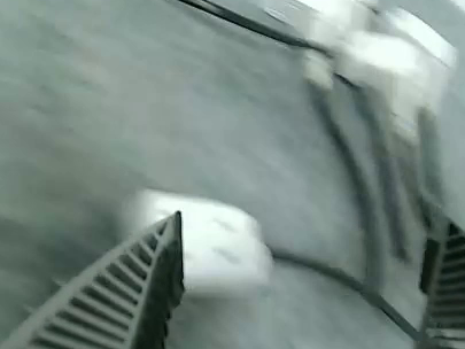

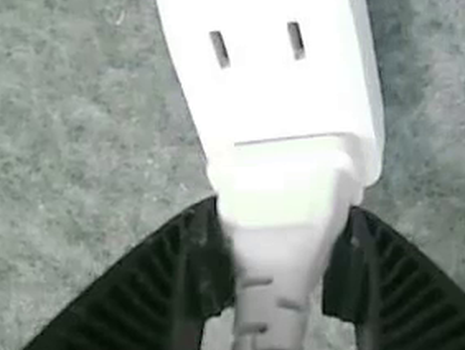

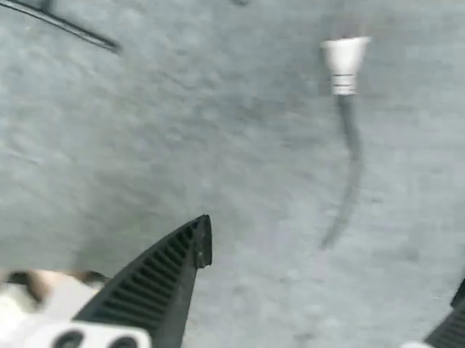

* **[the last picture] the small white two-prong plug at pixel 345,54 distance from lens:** 0.238 m.
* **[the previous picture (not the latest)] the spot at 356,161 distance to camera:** 0.119 m.
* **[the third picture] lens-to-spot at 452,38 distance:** 0.255 m.
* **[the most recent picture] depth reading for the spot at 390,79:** 0.253 m.
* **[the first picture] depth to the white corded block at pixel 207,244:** 0.191 m.
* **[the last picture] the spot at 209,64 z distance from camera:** 0.223 m.
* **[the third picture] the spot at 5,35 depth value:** 0.197 m.
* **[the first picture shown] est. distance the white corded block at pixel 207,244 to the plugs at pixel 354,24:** 0.214 m.
